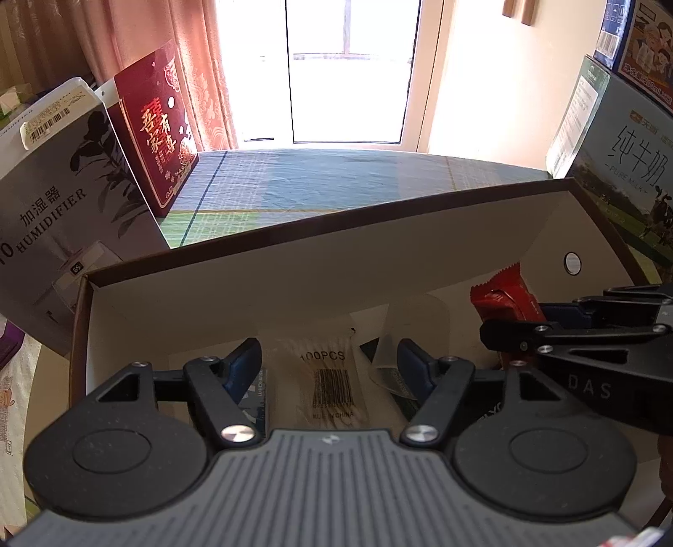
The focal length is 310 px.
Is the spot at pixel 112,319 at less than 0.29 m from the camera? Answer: yes
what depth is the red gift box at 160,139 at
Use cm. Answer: 26.2
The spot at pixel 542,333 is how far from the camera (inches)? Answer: 4.7
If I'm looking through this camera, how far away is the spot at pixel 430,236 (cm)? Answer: 18.8
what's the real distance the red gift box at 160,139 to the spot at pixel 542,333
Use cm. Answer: 34.4
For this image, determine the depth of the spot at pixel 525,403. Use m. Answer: 0.063
